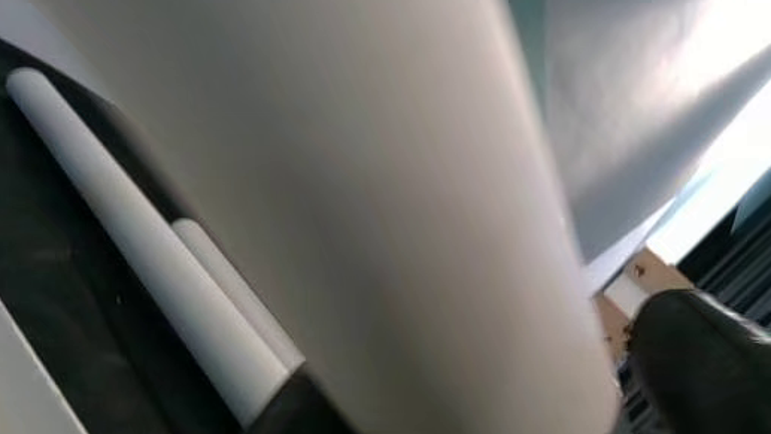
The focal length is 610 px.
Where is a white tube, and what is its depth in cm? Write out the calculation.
Pixel: (458, 294)
Opposite edges: (271, 308), (537, 119)
Apparent span = sqrt((537 - 271)^2 + (308 - 119)^2) = 326 px
Actual span: about 3.2 cm
Distance = focal length * actual span / apparent span = 610 * 3.2 / 326 = 6.0 cm
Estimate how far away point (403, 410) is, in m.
0.063
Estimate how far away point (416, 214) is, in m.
0.053
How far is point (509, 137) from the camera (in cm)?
5.6
